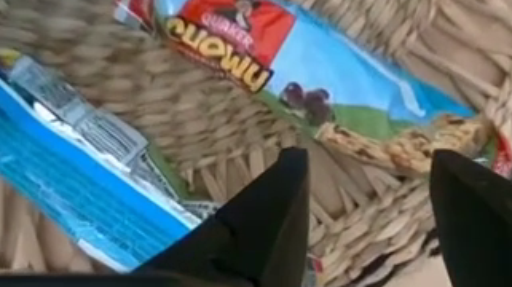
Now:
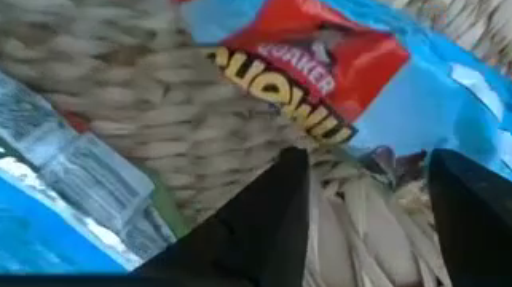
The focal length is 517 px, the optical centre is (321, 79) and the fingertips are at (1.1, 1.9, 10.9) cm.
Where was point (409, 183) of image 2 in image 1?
[324, 123]
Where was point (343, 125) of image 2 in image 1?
[263, 69]
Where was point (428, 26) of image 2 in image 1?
[326, 21]
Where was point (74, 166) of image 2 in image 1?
[94, 125]
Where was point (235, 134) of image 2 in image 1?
[202, 105]
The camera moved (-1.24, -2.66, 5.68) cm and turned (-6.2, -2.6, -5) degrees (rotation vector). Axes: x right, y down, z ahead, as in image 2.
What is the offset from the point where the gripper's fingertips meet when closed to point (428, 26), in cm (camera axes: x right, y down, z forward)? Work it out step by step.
Same point in image 1: (326, 21)
Lens distortion: small
Without the rotation = (326, 21) rotated by (6.2, 2.6, 5) degrees = (357, -35)
Disparity in x = 357 - 428 = -71 px
Pixels from centre = 357 - 321 = 36 px
Depth = (focal length * move right - pixels from centre * move ahead) / disparity = (517 * (-1.24) - 36 * 5.68) / (-71) = (-641.08 - 204.48) / (-71) = -845.56 / (-71) = 11.9 cm
Right of the camera = (x - centre x) * depth / focal length = (428 - 321) * 11.9 / 517 = 2.5 cm
Down from the camera = (y - centre y) * depth / focal length = (26 - 79) * 11.9 / 517 = -1.2 cm
From the fingertips = (right, down, depth) - fingertips = (2.5, -1.2, 11.9) - (1.1, 1.9, 10.9) = (1.4, -3.1, 1.0) cm
Between the fingers? no
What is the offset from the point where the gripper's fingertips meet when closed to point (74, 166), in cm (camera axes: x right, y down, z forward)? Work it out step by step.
Same point in image 1: (94, 125)
Lens distortion: small
Without the rotation = (94, 125) rotated by (6.2, 2.6, 5) degrees = (121, 50)
Disparity in y = 50 - 166 = -116 px
Pixels from centre = 50 - 79 = -29 px
Depth = (focal length * move down - pixels from centre * move ahead) / disparity = (517 * (-2.66) - (-29) * 5.68) / (-116) = (-1375.22 - (-164.72)) / (-116) = -1210.5 / (-116) = 10.4 cm
Right of the camera = (x - centre x) * depth / focal length = (74 - 321) * 10.4 / 517 = -5.0 cm
Down from the camera = (y - centre y) * depth / focal length = (166 - 79) * 10.4 / 517 = 1.8 cm
From the fingertips = (right, down, depth) - fingertips = (-5.0, 1.8, 10.4) - (1.1, 1.9, 10.9) = (-6.1, -0.1, -0.5) cm
Between the fingers? no
